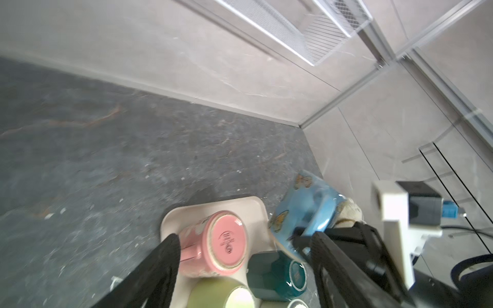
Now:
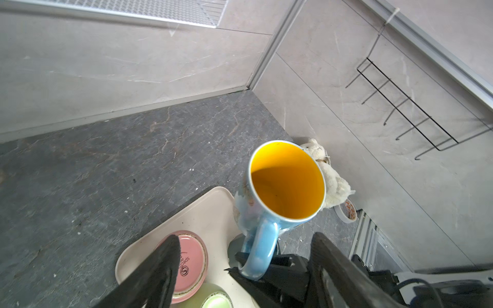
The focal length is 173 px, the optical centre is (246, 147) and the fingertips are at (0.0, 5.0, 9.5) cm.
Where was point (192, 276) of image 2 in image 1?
[234, 257]
